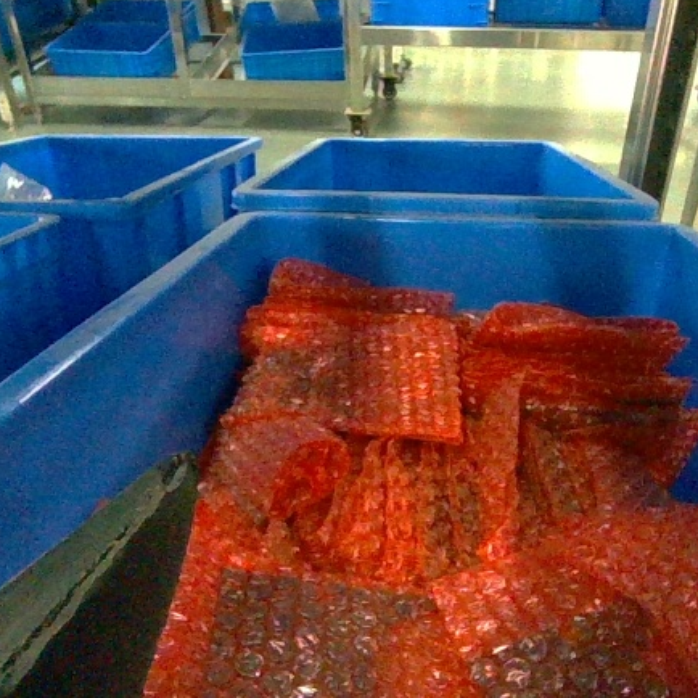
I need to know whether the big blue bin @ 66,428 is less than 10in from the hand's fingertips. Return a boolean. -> true
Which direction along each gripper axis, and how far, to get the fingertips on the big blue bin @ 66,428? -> 5.5in left / 3.7in down / 4.8in forward
